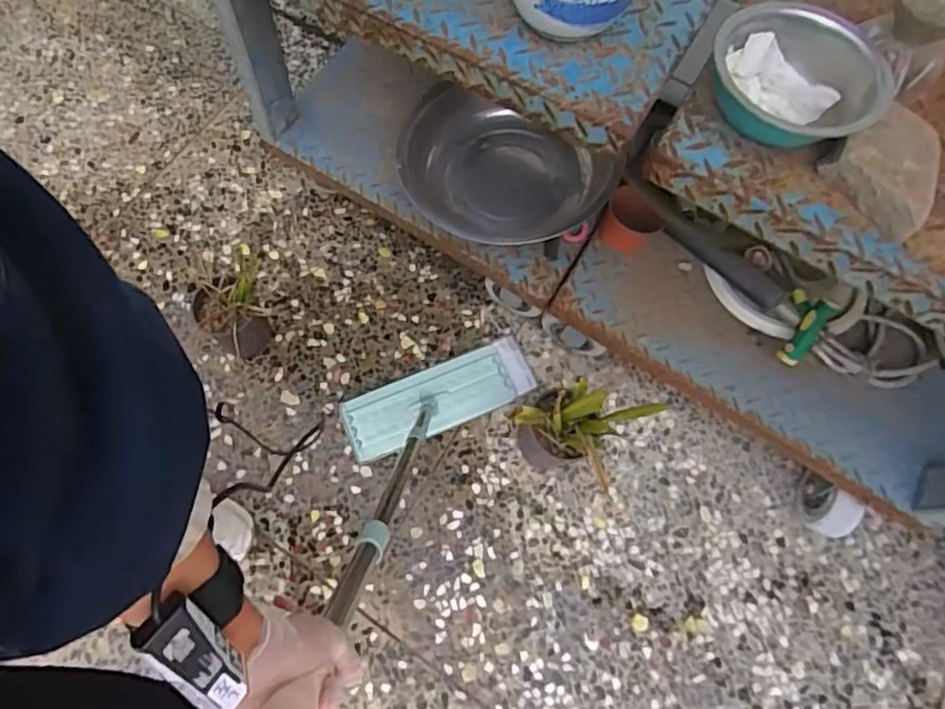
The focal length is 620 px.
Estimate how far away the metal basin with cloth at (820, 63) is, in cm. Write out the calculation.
Opposite edges: (712, 74), (894, 75)
True size ≈ 19.2 cm
Size in pixels = √((894 − 712)² + (75 − 74)²) = 182 px
Distance from the camera = focal length × true size ÷ size in pixels = 620 × 19.2 ÷ 182 = 65.4 cm
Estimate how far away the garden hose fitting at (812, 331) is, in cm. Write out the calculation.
Opposite edges: (806, 291), (787, 365)
True size ≈ 12.2 cm
Size in pixels = √((806 − 787)² + (365 − 291)²) = 76 px
Distance from the camera = focal length × true size ÷ size in pixels = 620 × 12.2 ÷ 76 = 99.5 cm
